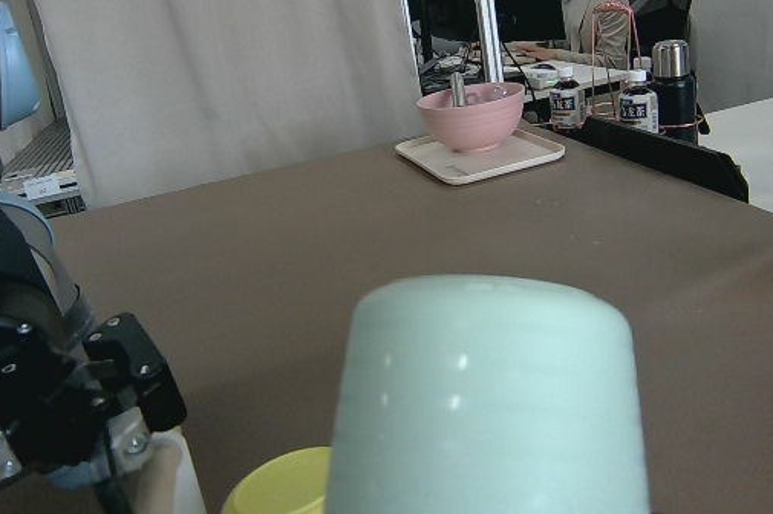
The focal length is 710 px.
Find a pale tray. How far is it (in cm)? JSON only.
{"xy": [522, 150], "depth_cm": 121.6}
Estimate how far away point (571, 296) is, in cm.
12.8
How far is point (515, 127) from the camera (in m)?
1.265
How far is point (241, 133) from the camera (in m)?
1.931
